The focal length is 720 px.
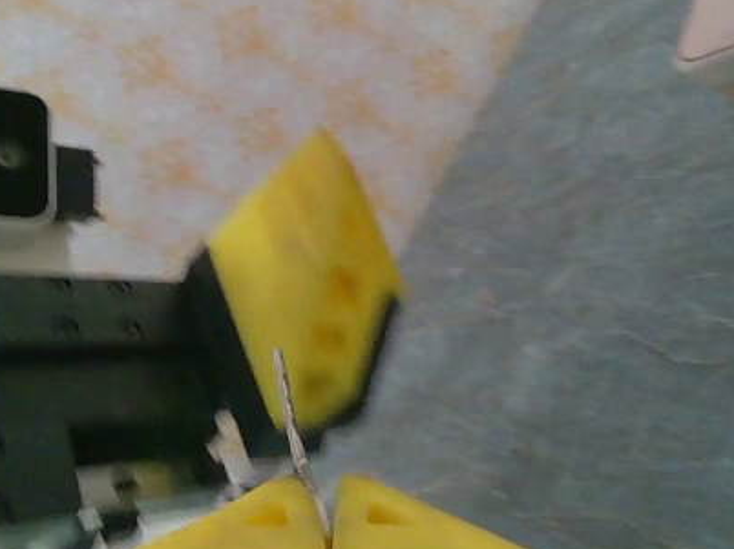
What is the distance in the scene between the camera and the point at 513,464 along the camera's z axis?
397 millimetres

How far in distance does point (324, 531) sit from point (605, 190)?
0.401 m

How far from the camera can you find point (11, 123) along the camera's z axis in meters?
0.196

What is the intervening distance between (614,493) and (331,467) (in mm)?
296

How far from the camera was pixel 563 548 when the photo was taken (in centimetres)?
34.0

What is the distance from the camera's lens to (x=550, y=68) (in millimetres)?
580

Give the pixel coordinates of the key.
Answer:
(293, 436)

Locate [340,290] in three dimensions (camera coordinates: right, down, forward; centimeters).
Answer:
(-0.6, 0.3, 14.8)

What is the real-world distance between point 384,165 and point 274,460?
0.585m

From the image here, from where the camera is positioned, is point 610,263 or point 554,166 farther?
point 554,166

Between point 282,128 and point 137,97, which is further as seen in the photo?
point 282,128

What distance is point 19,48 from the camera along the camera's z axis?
604mm

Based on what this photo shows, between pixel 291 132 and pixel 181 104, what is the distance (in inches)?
4.23

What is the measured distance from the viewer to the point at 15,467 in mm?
143

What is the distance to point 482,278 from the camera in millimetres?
517

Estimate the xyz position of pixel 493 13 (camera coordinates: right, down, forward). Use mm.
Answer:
(131, -270, 734)

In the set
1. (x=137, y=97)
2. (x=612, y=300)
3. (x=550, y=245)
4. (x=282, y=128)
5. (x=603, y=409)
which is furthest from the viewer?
(x=282, y=128)

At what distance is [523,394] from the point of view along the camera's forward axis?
16.46 inches
